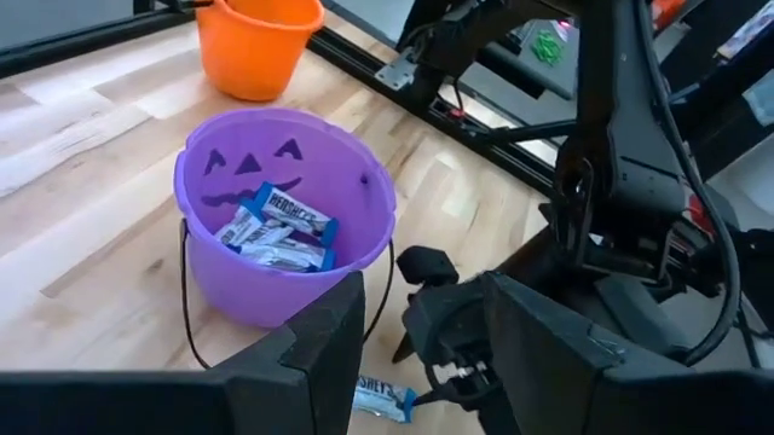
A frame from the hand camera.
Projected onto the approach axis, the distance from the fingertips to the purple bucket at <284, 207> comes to 29.8 centimeters.
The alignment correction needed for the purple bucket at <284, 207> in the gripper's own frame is 12.3 centimeters to the left and 7.2 centimeters down.
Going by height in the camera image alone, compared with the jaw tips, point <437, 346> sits lower.
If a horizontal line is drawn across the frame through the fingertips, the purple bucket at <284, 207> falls above it.
